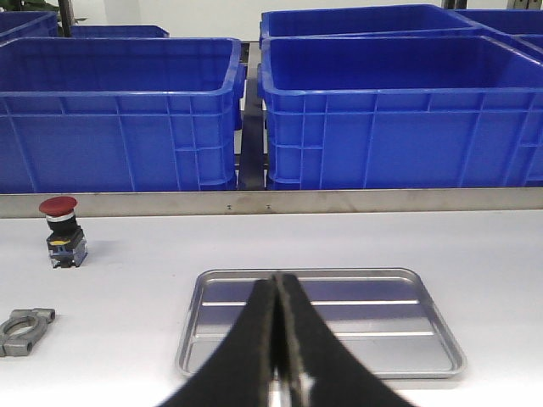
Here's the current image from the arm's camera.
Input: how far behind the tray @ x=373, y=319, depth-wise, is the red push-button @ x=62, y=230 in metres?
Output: 0.074m.
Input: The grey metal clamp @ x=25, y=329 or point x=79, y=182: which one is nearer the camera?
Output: The grey metal clamp @ x=25, y=329.
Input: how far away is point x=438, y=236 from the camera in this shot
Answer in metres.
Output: 0.542m.
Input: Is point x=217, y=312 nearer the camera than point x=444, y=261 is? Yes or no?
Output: Yes.
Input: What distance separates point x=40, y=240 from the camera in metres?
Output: 0.547m.
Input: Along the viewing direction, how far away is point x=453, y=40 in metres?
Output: 0.797m.
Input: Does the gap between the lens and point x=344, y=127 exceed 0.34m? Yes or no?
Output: Yes.
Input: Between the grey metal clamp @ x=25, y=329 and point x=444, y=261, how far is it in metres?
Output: 0.444m.
